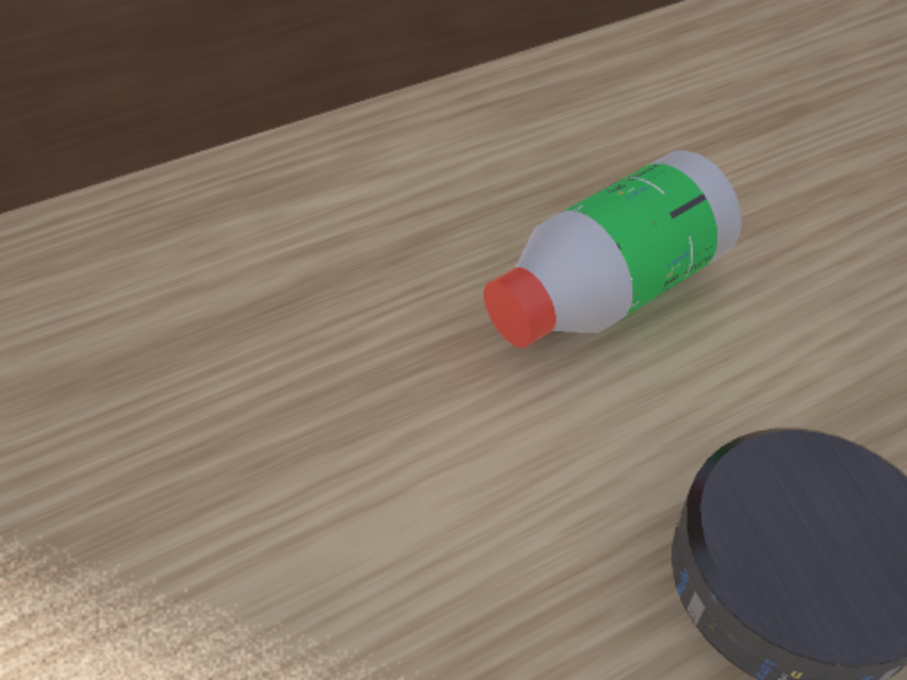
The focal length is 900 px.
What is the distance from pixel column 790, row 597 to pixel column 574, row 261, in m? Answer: 0.146
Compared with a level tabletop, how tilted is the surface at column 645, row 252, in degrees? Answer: 49
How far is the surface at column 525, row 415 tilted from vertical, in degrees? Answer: 90
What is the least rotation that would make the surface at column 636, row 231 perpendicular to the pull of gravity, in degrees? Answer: 28
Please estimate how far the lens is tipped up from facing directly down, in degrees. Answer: 41
